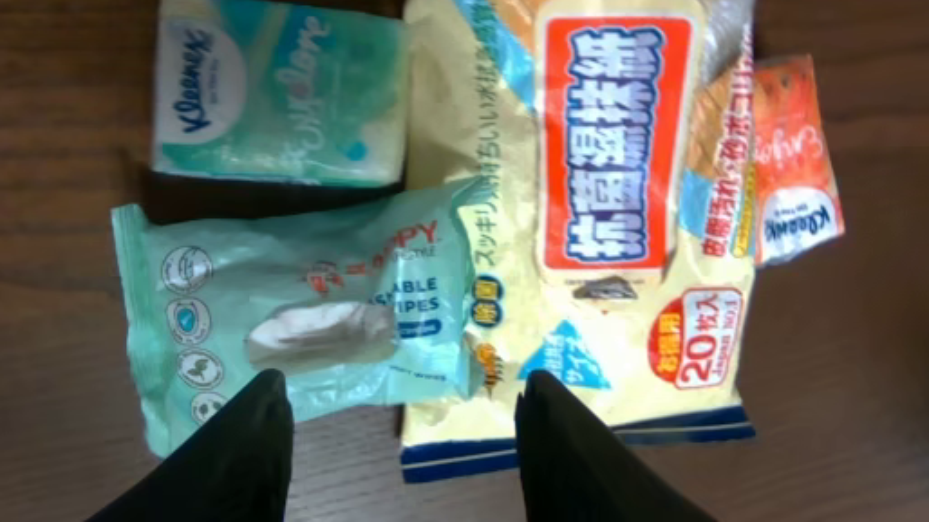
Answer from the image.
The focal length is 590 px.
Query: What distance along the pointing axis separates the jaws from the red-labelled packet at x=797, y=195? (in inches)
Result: 5.0 in
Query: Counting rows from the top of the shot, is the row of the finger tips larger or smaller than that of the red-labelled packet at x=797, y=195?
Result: larger
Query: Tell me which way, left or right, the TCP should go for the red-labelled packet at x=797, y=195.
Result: right
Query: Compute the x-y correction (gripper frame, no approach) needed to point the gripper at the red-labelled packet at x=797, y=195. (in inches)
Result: 5.9 in to the right, 0.9 in down
